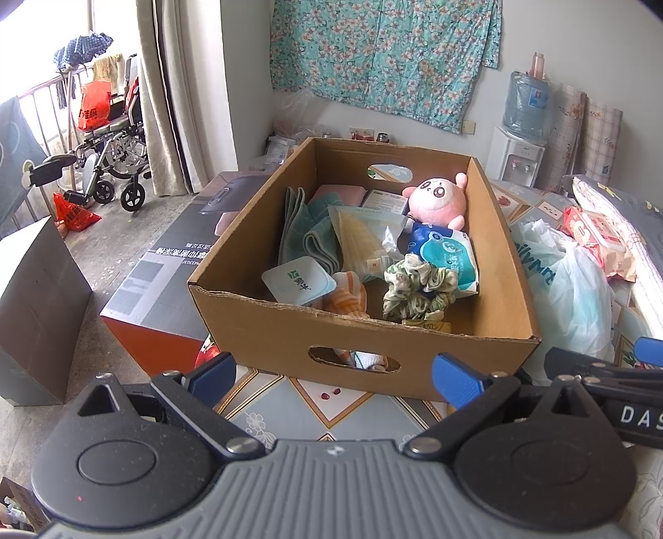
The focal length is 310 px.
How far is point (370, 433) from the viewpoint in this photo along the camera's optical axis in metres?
0.271

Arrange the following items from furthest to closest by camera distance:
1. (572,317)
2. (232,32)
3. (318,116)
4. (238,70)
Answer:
(318,116), (238,70), (232,32), (572,317)

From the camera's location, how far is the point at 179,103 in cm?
129.4

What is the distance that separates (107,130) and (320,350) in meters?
2.031

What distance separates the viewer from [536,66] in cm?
113.9

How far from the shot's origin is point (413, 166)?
0.510 metres

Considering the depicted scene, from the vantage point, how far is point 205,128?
58.09 inches

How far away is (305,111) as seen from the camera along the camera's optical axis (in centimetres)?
187.7

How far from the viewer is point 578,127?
4.234 feet

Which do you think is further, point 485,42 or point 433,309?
point 485,42

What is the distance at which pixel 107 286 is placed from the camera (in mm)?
1056

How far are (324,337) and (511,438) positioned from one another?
0.192m

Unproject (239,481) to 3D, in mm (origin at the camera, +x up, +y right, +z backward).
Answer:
(-38, -19, -48)

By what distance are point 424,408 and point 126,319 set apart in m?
0.449

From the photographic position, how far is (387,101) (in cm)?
174.1

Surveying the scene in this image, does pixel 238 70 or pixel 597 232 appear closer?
pixel 597 232

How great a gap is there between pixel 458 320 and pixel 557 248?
0.168 meters

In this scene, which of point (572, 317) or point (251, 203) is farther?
point (251, 203)

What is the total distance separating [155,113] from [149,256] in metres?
1.277

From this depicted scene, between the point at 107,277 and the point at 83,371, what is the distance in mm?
519

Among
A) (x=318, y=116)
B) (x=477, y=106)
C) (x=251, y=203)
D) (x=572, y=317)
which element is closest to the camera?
(x=572, y=317)

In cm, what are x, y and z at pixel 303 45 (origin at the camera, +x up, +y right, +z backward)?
(148.5, -20.9, -156.1)

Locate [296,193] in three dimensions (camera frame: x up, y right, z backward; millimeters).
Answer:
(129, -60, -454)
